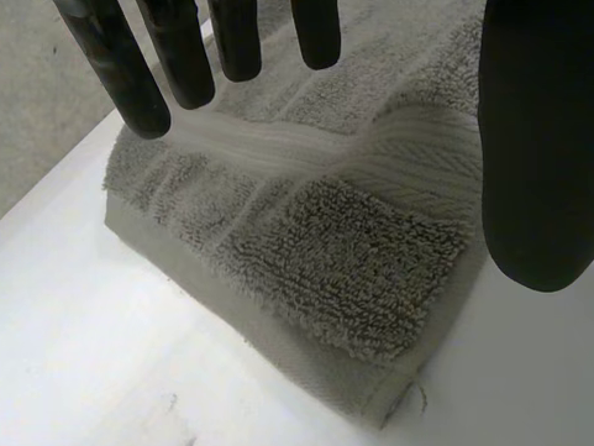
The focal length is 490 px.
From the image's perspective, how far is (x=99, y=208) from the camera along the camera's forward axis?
15.92 inches

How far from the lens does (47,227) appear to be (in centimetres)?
46.9

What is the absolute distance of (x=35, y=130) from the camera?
2.120 feet

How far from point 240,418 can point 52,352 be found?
166 millimetres

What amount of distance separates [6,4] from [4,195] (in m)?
0.24

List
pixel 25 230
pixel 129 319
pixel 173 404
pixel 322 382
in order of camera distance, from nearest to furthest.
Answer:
pixel 322 382 < pixel 173 404 < pixel 129 319 < pixel 25 230

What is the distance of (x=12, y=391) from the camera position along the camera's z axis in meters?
0.28

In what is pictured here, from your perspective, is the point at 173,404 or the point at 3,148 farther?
the point at 3,148

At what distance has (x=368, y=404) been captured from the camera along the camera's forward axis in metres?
0.14

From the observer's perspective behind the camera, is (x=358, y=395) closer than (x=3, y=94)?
Yes

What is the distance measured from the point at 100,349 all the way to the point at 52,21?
0.52 metres

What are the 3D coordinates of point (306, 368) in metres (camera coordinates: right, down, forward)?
(0.003, 0.047, 0.157)

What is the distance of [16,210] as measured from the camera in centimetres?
63.6

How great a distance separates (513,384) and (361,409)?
0.138 ft

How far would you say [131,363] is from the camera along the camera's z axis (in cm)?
22.4

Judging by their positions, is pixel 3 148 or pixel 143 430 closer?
pixel 143 430

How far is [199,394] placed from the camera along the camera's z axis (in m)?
0.18

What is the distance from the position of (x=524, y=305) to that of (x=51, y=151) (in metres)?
0.67

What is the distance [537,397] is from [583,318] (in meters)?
0.02

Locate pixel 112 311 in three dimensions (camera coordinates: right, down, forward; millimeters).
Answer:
(-99, 48, 267)

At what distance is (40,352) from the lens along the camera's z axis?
0.29 metres

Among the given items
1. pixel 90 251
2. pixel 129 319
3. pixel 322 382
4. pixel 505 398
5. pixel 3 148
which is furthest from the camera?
pixel 3 148

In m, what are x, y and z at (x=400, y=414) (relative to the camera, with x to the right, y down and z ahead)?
(0.028, 0.052, 0.133)
